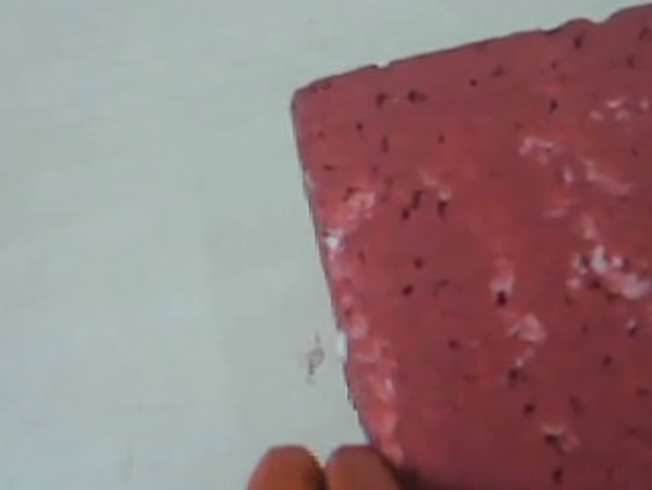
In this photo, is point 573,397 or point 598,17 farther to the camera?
point 598,17

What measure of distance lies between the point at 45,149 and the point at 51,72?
0.058ft

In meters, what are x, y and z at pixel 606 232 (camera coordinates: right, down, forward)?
(0.035, -0.002, 0.127)

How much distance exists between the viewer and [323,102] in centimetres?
13.9

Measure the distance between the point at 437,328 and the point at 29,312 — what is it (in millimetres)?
90

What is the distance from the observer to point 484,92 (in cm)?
13.7

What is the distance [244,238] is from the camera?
18.5 centimetres

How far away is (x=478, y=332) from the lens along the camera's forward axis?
123 millimetres

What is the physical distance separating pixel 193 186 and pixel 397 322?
77mm

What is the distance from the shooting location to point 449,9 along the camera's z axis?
8.00 inches

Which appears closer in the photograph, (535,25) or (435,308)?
(435,308)

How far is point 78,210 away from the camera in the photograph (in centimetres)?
19.0

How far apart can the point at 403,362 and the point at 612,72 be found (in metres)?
0.050

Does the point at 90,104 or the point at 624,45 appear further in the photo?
the point at 90,104

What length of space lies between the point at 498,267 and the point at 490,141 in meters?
0.018

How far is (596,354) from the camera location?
12.1cm

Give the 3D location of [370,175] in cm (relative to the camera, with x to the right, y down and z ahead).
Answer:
(0.6, -0.9, 13.4)

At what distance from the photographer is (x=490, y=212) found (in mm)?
130

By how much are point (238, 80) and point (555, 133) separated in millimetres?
83

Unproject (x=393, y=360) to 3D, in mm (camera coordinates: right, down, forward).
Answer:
(8, 14, 123)

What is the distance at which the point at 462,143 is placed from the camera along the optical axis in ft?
0.440
